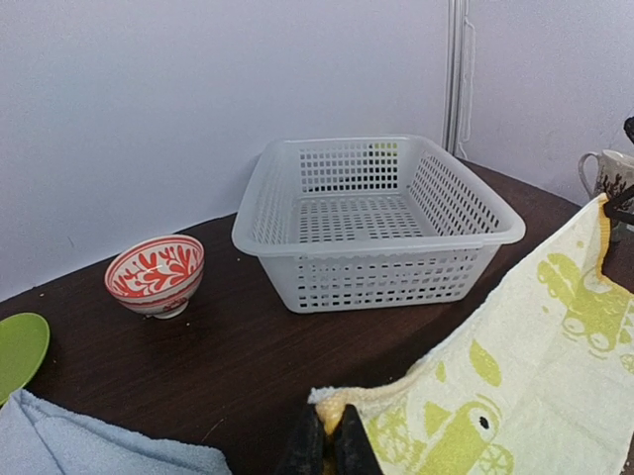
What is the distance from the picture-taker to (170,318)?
333mm

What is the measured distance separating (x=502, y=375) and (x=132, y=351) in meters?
0.344

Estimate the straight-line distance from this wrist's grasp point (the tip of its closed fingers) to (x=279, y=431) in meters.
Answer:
0.162

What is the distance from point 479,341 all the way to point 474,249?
0.265 feet

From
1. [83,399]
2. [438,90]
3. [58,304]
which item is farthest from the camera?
[438,90]

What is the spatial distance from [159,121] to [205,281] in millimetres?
259

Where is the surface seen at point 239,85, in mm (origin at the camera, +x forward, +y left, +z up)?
(486, 140, 262)

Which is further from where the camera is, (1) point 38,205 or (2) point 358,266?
(1) point 38,205

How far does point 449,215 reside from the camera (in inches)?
15.88

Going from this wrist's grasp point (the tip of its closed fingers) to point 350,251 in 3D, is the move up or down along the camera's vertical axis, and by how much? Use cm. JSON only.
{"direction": "up", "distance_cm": 5.0}

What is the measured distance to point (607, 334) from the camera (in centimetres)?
26.6

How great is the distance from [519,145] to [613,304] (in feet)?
1.651

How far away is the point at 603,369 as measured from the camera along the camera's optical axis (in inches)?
9.16

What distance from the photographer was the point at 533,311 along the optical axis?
0.906 ft

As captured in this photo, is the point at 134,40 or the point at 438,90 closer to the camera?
the point at 134,40

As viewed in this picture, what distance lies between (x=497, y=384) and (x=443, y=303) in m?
0.128

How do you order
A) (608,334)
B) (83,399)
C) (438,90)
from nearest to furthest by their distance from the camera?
(83,399) < (608,334) < (438,90)

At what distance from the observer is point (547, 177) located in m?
0.646

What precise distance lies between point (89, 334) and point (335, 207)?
397 mm

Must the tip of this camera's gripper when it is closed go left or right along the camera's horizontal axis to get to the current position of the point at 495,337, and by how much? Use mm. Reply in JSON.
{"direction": "right", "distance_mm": 138}

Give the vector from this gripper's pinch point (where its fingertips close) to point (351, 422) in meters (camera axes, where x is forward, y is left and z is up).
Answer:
(-0.013, -0.006, 0.007)

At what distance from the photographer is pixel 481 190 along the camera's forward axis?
0.334m

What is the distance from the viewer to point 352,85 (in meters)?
0.606

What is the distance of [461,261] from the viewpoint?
0.280 meters

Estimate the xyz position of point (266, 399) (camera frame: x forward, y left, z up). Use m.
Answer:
(0.251, 0.048, -0.124)

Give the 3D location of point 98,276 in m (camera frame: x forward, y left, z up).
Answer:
(0.401, 0.324, -0.042)

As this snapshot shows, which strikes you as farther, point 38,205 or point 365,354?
point 38,205
